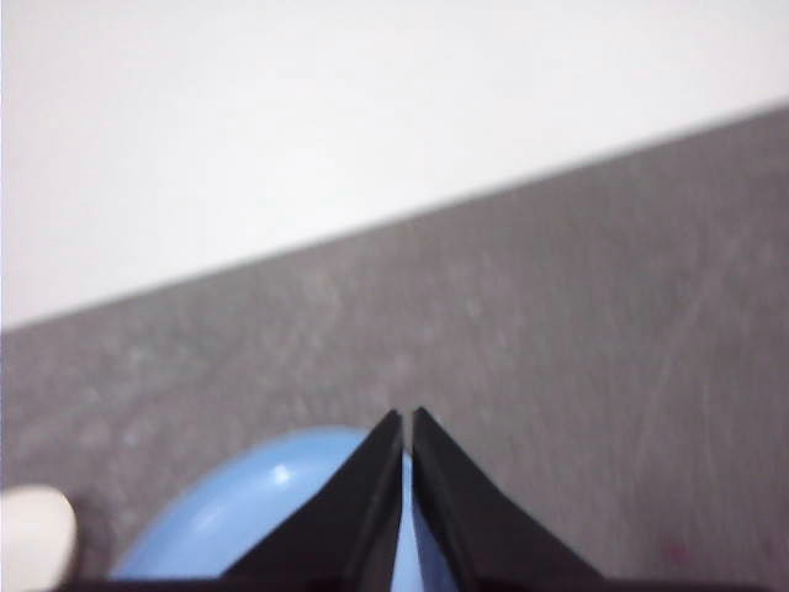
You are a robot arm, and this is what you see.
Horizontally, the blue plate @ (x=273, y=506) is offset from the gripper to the left.
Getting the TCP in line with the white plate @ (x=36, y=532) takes twenty-seven centimetres left and twenty-three centimetres down.
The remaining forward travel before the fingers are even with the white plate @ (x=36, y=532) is twenty-one centimetres.
